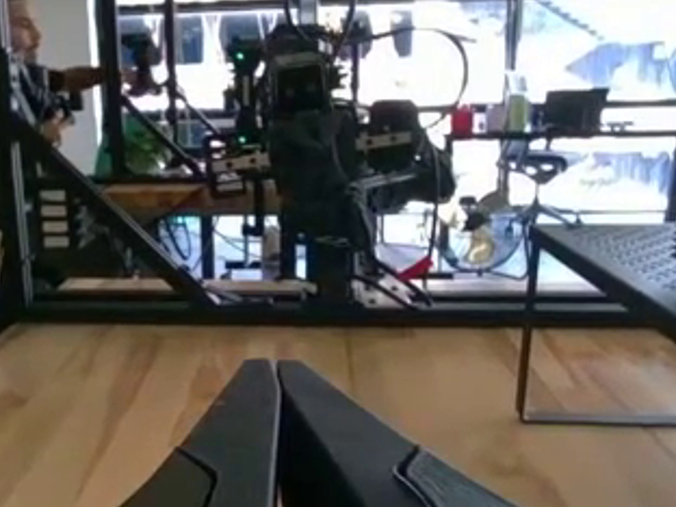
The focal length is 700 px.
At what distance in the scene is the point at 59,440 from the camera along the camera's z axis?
1.646ft

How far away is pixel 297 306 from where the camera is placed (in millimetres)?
773

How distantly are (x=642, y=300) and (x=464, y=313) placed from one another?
41.8 centimetres

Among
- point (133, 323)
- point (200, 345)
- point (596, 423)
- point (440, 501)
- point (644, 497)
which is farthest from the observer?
point (133, 323)

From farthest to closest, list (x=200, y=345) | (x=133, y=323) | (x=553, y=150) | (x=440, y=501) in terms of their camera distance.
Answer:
(x=553, y=150) → (x=133, y=323) → (x=200, y=345) → (x=440, y=501)

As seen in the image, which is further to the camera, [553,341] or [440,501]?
[553,341]

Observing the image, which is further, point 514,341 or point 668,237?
point 514,341

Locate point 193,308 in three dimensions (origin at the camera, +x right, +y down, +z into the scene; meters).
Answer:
(-0.161, 0.061, 0.771)

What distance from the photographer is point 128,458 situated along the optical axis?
0.48 m

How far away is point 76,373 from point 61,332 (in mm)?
124

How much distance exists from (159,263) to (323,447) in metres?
0.70

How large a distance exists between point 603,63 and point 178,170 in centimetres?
358.5

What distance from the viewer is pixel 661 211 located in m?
4.84

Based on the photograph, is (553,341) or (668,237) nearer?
(668,237)

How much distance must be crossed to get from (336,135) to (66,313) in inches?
14.59

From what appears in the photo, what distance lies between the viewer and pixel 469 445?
52.6 centimetres

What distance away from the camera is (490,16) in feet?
15.61

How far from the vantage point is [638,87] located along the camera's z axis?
4.75 m

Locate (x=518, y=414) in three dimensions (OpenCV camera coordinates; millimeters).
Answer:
(139, 127, 578)

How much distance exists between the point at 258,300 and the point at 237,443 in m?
0.72

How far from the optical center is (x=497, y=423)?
56.4cm

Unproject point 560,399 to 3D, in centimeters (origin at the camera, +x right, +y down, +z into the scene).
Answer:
(17.8, 12.0, 60.8)

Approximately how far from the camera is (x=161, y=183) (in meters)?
1.84
